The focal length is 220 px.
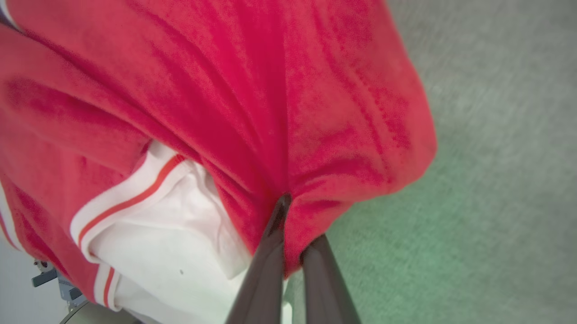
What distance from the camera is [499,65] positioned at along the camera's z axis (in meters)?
0.078

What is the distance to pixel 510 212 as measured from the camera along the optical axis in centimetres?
8.5

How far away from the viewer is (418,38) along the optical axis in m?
0.080

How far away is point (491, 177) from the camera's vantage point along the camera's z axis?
0.276 feet

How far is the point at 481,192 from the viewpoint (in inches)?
3.40

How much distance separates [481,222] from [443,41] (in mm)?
74

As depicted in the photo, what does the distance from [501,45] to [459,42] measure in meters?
0.015

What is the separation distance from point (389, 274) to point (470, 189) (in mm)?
52

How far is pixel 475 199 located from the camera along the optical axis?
0.287 feet

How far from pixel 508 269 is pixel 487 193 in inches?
1.42

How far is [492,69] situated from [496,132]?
0.023m

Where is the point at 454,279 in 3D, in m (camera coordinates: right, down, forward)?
(0.074, 0.052, 0.097)

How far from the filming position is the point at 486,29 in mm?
77

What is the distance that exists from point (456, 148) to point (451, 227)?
0.112ft

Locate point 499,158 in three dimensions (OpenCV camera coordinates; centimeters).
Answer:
(8.1, -0.2, 8.2)

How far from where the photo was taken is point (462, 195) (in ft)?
0.291

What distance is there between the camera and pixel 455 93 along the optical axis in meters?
0.082

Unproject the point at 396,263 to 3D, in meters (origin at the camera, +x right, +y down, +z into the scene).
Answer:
(0.051, 0.047, 0.103)
